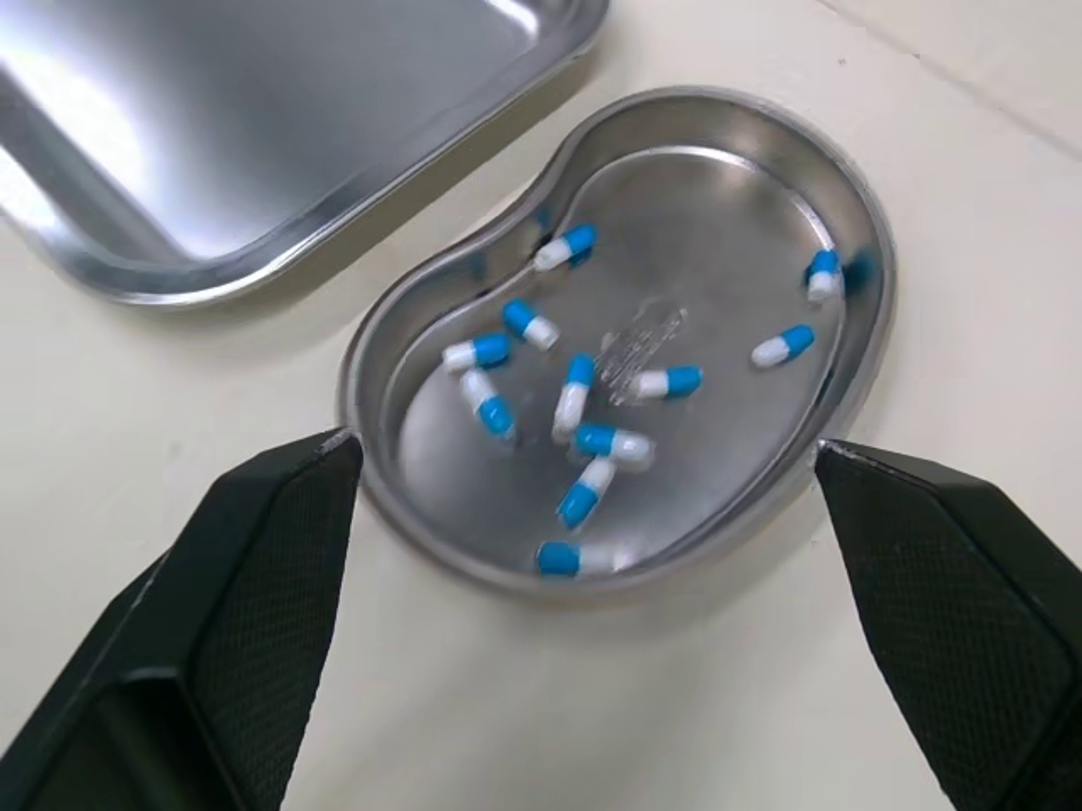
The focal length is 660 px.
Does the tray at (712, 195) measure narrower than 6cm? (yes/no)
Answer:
No.
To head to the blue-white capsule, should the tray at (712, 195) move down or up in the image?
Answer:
Down.
